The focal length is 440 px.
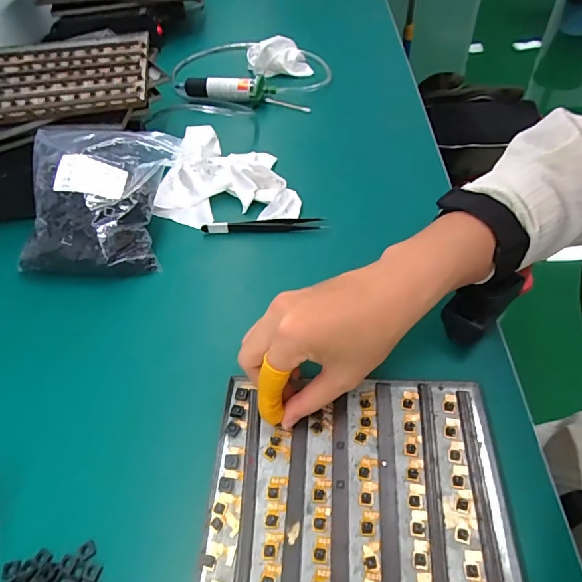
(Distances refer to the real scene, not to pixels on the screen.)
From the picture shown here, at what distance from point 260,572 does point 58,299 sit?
29.9 centimetres

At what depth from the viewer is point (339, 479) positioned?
28.3 cm

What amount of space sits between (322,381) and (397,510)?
0.09 metres

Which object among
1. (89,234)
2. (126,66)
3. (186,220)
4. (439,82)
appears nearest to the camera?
(89,234)

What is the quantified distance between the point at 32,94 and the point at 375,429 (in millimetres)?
481

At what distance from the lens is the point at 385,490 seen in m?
0.28

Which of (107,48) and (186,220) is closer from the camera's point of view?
(186,220)

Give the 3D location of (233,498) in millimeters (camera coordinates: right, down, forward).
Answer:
(-37, 132, 281)

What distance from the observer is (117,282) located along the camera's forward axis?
1.353ft

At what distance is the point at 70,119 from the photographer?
44.5cm

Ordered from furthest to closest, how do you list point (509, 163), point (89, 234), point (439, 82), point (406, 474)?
1. point (439, 82)
2. point (89, 234)
3. point (509, 163)
4. point (406, 474)

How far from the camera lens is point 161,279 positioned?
1.370ft

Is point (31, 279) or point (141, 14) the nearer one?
point (31, 279)

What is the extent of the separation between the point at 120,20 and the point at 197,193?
43.3 cm

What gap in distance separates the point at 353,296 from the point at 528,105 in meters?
1.00

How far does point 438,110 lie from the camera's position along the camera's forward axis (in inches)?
39.41

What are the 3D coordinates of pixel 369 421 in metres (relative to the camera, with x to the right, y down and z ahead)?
(0.054, 0.091, 0.306)

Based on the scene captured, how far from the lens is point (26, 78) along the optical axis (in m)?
0.49

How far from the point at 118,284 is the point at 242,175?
167mm

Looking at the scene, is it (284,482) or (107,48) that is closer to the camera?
(284,482)

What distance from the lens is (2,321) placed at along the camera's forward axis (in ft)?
1.33

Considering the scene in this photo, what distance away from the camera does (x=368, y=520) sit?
267 mm

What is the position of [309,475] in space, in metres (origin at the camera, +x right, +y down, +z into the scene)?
(0.012, 0.120, 0.287)
